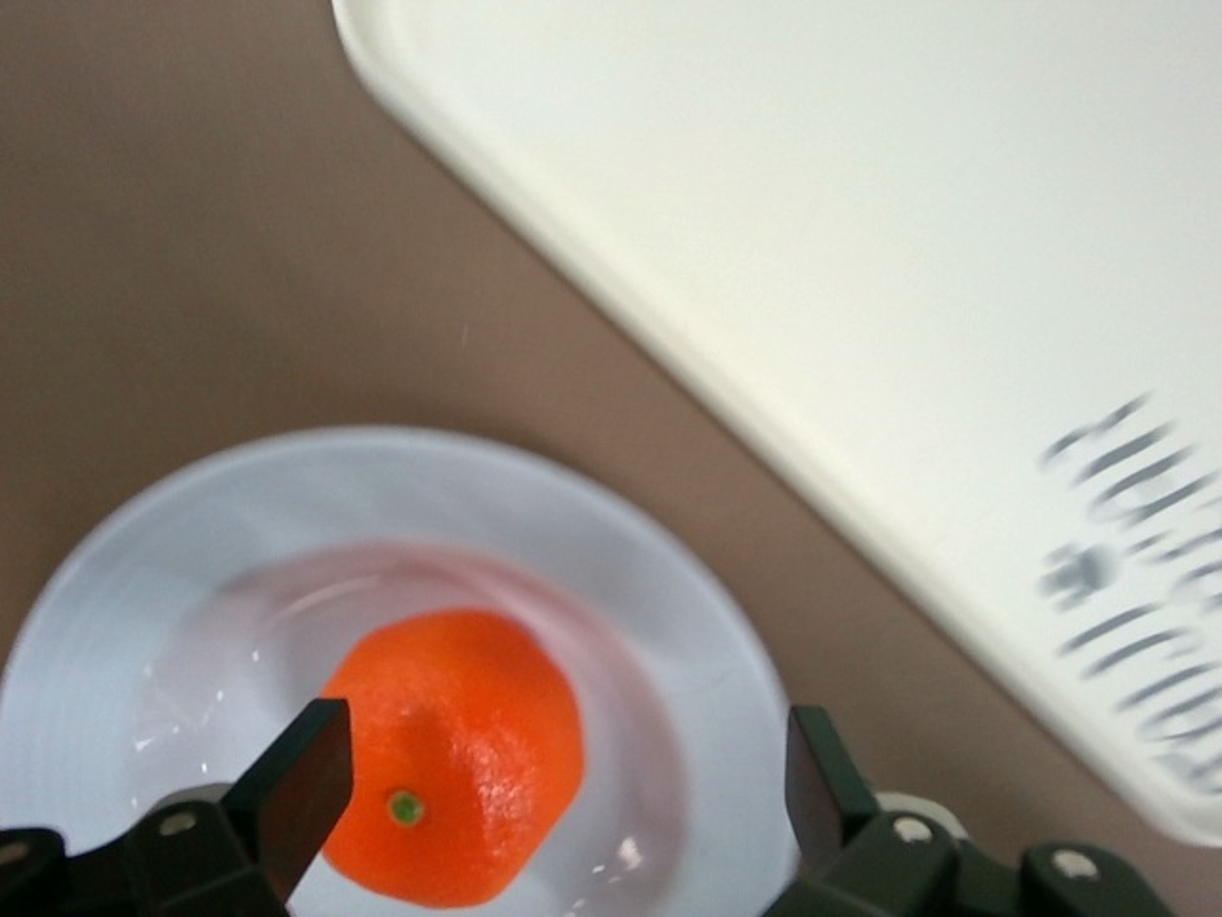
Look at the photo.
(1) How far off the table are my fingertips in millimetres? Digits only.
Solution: 59
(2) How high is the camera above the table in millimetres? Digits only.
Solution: 207
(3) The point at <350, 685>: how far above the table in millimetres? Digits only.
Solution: 43
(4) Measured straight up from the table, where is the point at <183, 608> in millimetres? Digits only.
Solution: 21
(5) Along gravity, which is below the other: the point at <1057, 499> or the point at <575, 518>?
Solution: point at <1057, 499>
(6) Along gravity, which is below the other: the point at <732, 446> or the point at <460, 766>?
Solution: point at <732, 446>
